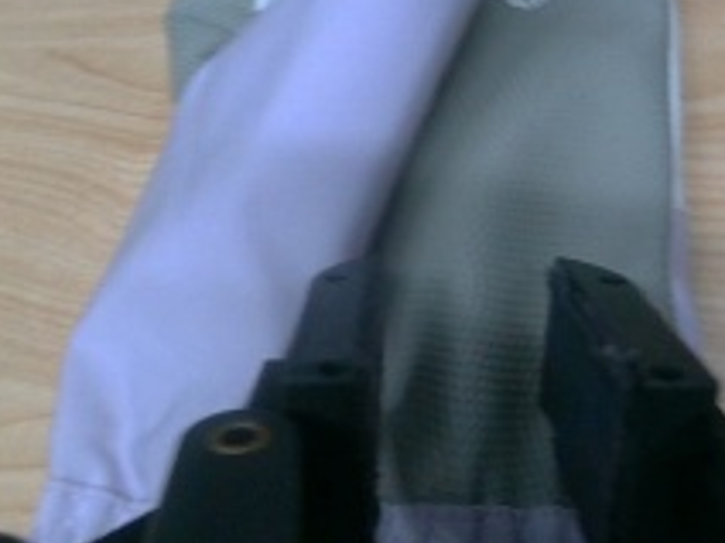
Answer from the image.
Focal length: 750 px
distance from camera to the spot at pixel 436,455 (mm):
96
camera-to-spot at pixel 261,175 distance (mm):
100
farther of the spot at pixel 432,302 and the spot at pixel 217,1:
spot at pixel 217,1
